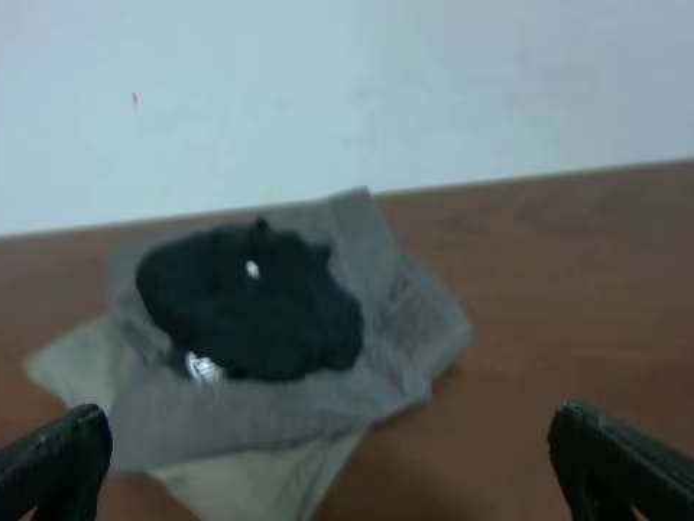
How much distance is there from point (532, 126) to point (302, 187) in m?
0.320

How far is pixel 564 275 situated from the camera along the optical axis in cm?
48.4

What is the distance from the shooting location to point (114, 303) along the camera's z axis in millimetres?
366

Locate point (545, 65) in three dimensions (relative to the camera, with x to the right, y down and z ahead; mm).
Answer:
(249, -244, 594)

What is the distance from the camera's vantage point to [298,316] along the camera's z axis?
12.67 inches

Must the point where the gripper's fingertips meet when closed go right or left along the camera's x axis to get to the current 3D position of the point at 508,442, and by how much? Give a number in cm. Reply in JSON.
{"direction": "right", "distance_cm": 11.7}

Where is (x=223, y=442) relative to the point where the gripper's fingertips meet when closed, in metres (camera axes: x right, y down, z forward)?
(-0.073, 0.079, 0.192)

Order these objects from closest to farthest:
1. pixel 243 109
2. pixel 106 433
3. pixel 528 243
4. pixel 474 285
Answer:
pixel 106 433
pixel 474 285
pixel 528 243
pixel 243 109

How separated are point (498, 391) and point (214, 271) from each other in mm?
238

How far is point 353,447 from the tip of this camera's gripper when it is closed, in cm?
25.8

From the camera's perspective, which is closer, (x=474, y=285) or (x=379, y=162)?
(x=474, y=285)

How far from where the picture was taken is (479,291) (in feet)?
1.546

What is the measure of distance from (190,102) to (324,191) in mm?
208

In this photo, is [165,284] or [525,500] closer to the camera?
[525,500]

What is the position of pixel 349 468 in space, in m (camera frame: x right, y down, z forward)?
(0.001, 0.143, 0.323)

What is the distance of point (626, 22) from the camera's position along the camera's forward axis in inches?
22.74

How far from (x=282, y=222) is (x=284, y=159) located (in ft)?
0.683

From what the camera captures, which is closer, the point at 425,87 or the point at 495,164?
the point at 425,87

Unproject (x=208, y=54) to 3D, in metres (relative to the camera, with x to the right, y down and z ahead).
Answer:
(-0.164, -0.244, 0.548)

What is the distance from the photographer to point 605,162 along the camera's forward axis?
2.216ft

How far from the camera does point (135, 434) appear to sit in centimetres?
28.8

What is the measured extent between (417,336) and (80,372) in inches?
10.15

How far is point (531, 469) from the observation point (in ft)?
1.029

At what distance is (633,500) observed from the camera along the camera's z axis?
7.3 cm

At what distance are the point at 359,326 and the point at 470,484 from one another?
12.6 cm

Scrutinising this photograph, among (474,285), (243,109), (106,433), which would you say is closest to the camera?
(106,433)

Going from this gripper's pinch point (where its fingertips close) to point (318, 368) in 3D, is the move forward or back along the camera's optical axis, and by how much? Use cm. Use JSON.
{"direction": "forward", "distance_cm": 21.6}
